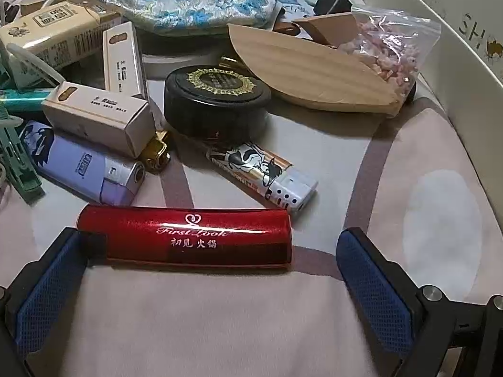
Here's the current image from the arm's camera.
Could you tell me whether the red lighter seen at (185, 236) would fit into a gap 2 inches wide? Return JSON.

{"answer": true}

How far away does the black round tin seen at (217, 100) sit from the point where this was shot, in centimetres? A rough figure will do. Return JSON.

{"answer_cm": 12}

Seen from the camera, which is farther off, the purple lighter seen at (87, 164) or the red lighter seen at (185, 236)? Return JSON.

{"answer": "purple lighter"}

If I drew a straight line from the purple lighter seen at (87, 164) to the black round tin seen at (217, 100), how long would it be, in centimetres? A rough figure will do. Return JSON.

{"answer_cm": 6}

